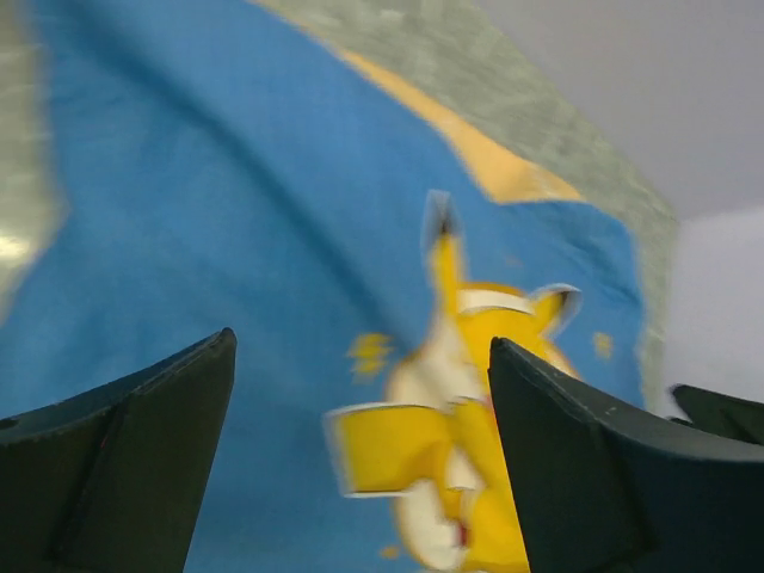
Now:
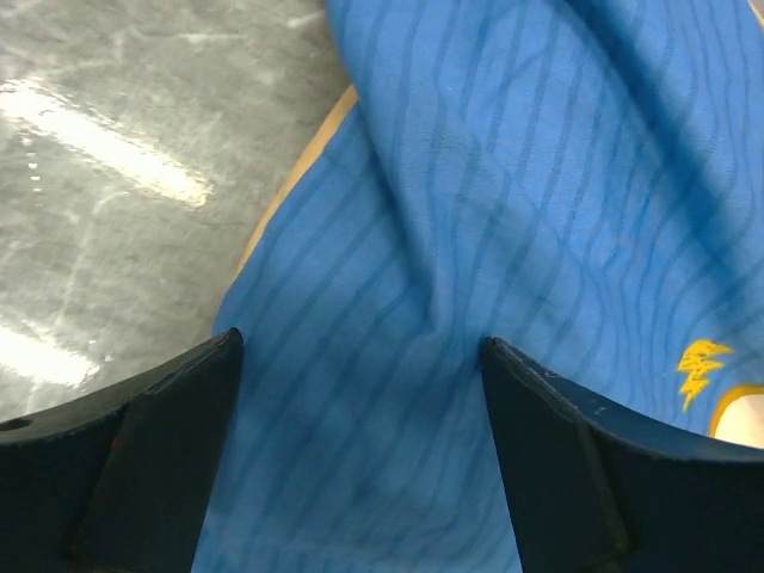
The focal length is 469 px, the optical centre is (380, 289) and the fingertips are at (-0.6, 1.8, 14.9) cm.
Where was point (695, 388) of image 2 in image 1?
[371, 367]
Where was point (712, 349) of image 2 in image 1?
[382, 339]
